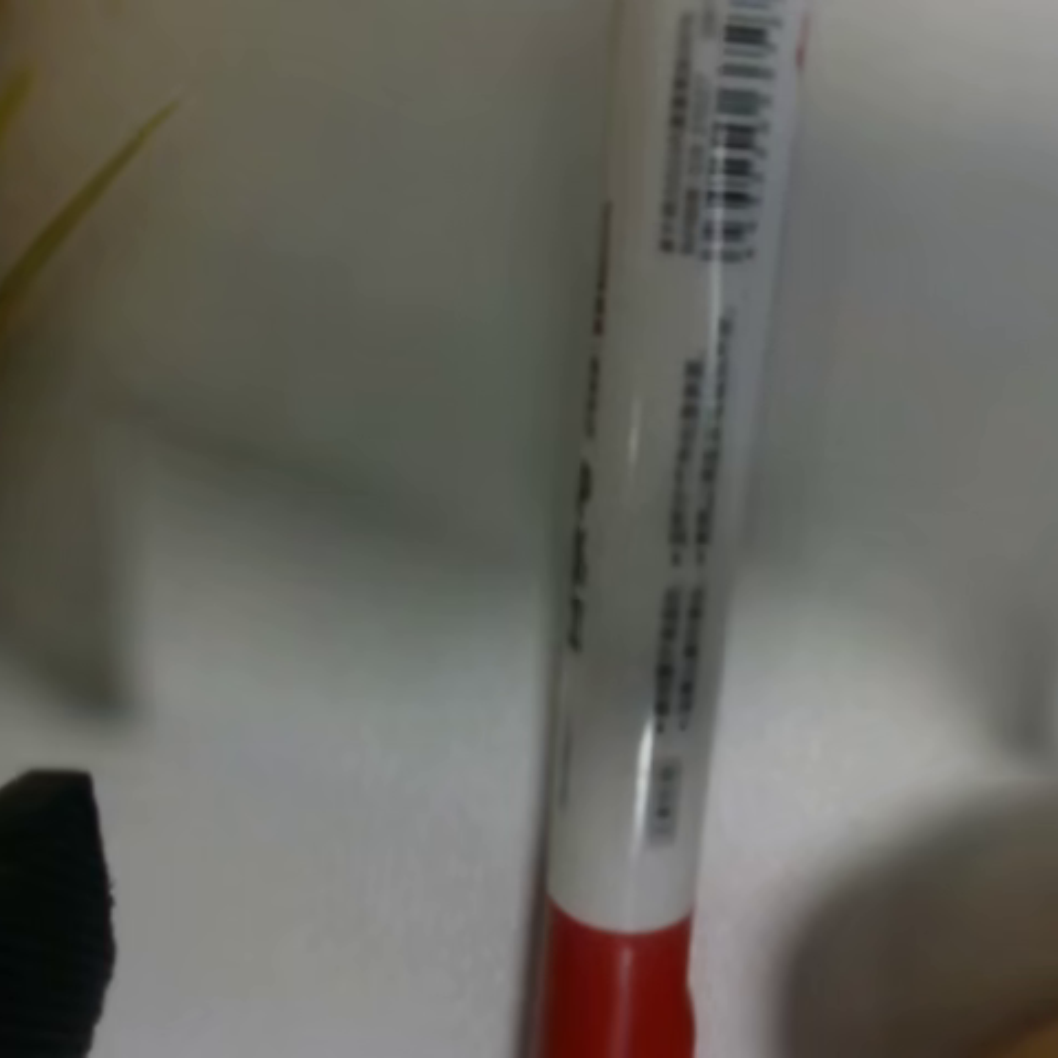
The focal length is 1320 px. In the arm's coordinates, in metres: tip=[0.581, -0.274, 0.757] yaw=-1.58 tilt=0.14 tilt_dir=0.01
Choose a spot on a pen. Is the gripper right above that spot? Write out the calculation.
Pen: pixel (657, 554)
Where the gripper would land: (624, 822)
Gap right in the picture ≈ 0.003 m
Gap up in the picture ≈ 0.028 m
Picture right, in the arm's axes = (cos(yaw), sin(yaw)) = (cos(-1.58), sin(-1.58)) = (-0.009, -1.000)
Picture up, in the arm's axes = (-sin(yaw), cos(yaw)) = (1.000, -0.009)
Move = gap right × picture right + gap up × picture up = 0.003 × (-0.009, -1.000) + 0.028 × (1.000, -0.009) = (0.028, -0.003) m
Target = tip + move = (0.581, -0.274) + (0.028, -0.003) = (0.609, -0.277) m
Distance to move = √(0.028² + (-0.003)²) = 0.028 m
Lined up (within 0.02 m)? 0.028 ≥ 0.02, so no
